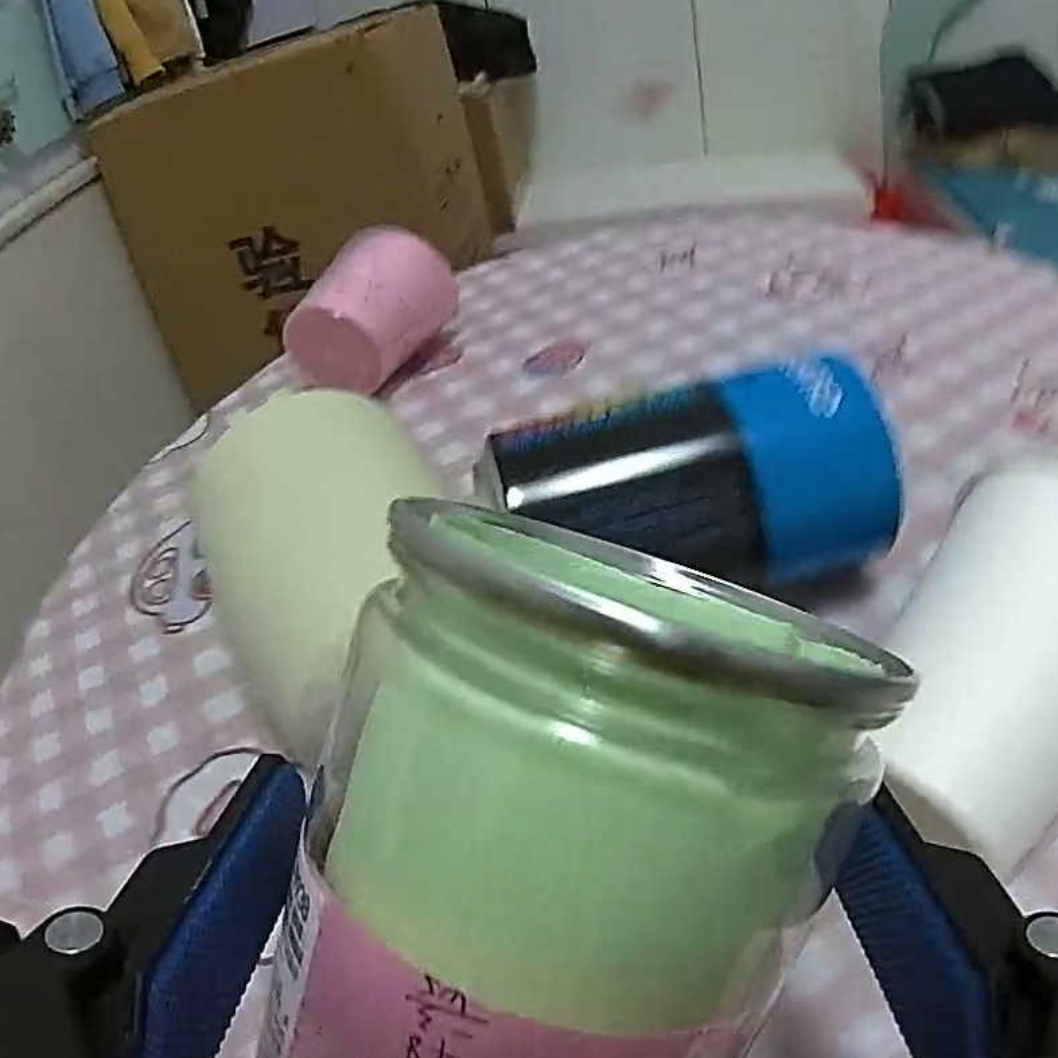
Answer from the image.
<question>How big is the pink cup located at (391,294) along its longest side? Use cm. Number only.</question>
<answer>8.7</answer>
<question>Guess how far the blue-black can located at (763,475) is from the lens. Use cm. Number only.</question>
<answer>21.1</answer>
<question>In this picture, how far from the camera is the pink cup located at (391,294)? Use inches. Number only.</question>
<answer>14.5</answer>
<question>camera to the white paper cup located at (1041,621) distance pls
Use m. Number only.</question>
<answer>0.152</answer>
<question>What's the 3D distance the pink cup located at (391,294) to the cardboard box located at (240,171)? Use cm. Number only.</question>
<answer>73.1</answer>
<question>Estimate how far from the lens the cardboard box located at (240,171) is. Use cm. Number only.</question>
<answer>91.7</answer>
